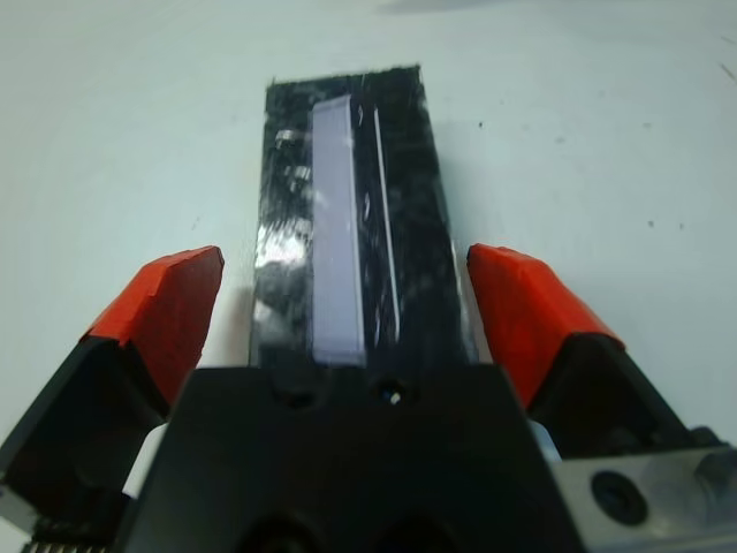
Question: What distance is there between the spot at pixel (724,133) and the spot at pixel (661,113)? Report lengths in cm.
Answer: 2.4 cm

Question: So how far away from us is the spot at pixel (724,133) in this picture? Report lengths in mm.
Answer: 129 mm

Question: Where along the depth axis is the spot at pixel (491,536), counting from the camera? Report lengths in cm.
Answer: 3.9 cm

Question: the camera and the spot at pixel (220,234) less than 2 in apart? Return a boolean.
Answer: False

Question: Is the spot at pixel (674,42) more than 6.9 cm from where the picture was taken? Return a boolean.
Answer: True

